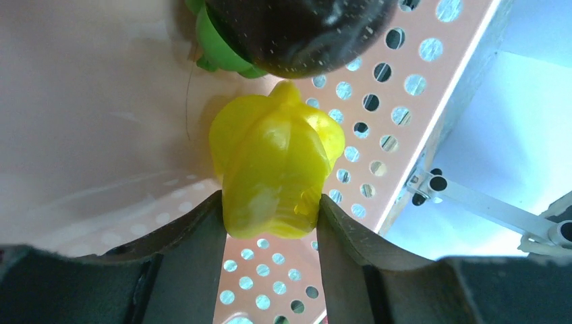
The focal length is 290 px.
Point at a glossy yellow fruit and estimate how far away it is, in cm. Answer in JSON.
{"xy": [273, 169], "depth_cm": 10.8}
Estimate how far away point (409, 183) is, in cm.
54.9
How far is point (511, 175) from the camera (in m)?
0.733
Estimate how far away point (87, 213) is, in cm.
11.7
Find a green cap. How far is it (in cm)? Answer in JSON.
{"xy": [218, 48], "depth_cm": 8.9}
